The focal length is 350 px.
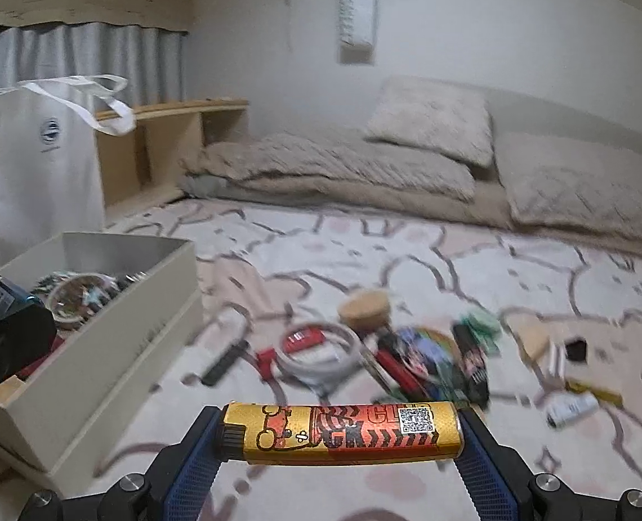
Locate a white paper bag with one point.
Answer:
(35, 159)

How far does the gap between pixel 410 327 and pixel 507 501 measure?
1.208ft

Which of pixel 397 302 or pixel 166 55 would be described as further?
pixel 166 55

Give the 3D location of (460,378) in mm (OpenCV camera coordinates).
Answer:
(136, 111, 304)

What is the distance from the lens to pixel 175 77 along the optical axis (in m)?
1.280

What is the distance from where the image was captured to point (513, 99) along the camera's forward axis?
1037 mm

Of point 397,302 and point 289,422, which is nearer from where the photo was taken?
point 289,422

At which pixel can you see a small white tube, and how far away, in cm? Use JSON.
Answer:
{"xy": [570, 409], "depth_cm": 25.6}

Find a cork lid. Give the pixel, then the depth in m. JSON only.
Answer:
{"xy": [365, 308], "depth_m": 0.426}

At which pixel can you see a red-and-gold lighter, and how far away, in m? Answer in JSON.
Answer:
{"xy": [339, 432], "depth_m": 0.094}

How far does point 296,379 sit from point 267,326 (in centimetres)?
11.3

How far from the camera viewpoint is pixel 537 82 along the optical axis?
0.977 meters

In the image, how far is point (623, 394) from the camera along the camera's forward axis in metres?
0.268

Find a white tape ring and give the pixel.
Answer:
[320,353]

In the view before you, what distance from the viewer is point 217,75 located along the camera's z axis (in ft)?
4.310

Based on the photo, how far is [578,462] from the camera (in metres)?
0.203

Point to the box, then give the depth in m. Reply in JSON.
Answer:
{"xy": [123, 339], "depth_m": 0.275}

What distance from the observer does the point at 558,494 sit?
5.3 centimetres

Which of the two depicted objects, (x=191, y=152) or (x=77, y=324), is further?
(x=191, y=152)

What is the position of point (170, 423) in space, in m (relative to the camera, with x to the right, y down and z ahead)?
(-0.145, 0.147, 0.279)

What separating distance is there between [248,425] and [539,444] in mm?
280

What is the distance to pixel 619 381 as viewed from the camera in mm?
290

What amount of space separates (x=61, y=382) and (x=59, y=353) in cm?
2.2
